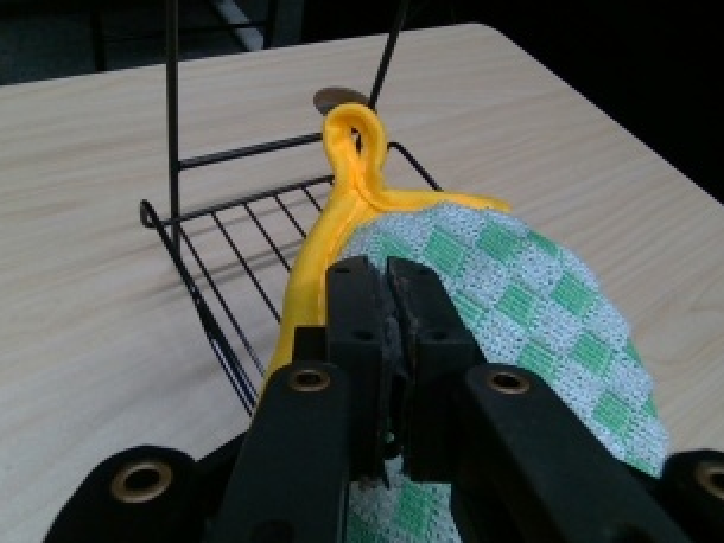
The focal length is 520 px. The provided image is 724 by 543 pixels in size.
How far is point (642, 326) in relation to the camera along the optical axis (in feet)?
1.077

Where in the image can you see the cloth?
(518,285)

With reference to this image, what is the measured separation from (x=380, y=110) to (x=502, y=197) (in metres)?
0.116

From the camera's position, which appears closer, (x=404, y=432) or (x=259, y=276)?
(x=404, y=432)

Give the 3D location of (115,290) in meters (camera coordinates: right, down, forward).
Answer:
(-0.122, 0.009, 0.248)

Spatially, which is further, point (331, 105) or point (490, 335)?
point (331, 105)

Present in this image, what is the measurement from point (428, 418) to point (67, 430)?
18.3 centimetres

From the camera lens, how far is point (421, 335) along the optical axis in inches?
3.22

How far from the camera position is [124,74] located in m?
0.351

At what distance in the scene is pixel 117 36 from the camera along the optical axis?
1.357 m

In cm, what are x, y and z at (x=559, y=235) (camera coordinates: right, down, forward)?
(13.5, -2.4, 36.3)

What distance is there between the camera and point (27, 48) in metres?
1.285

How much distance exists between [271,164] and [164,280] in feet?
0.373

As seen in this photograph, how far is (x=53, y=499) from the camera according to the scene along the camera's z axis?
18.7 cm

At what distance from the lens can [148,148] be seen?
1.029ft

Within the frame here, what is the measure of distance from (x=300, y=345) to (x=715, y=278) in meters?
0.391

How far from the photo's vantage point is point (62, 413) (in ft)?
0.676

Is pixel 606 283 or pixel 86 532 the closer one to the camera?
pixel 86 532
